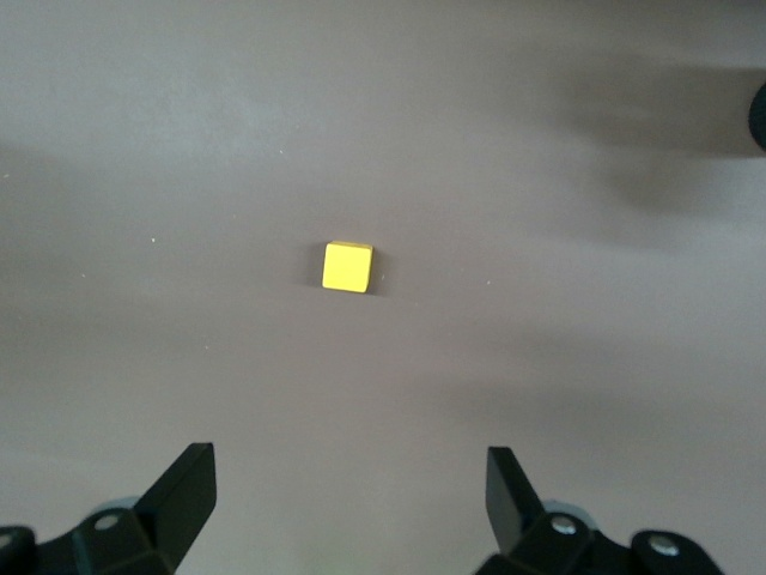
Q: left or right for the yellow block
Reply in plain English.
A: For the yellow block, it's left.
Q: Advance the TCP 200 millimetres along its approach direction: would it remain short of the yellow block? (Y/N)
A: Y
